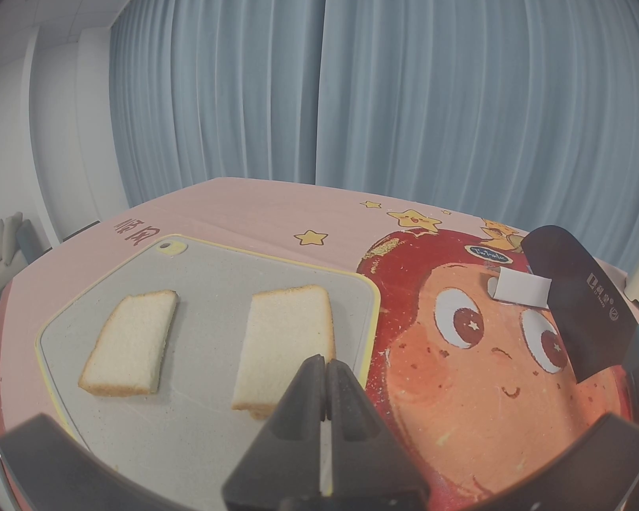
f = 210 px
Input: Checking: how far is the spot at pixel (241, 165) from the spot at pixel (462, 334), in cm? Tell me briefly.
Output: 127.2 cm
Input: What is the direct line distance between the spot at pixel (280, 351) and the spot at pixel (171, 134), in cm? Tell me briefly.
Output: Just about 182.0 cm.
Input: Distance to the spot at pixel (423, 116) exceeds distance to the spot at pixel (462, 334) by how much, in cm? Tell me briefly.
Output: 49.7 cm farther.
